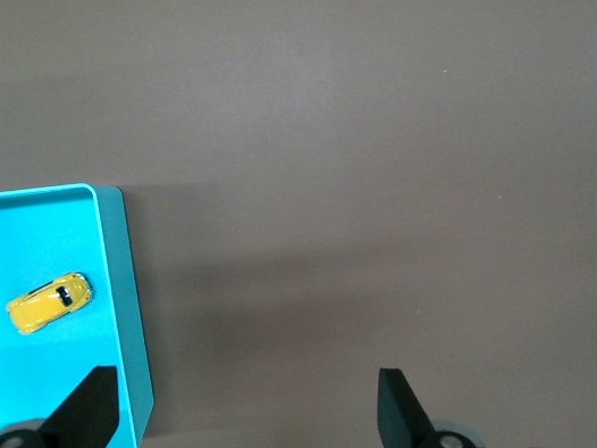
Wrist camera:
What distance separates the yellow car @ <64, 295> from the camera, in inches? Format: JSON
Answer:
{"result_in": 21.5}
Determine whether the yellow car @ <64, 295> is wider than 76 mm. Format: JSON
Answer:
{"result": false}
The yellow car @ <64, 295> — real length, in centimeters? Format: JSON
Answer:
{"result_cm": 10.4}
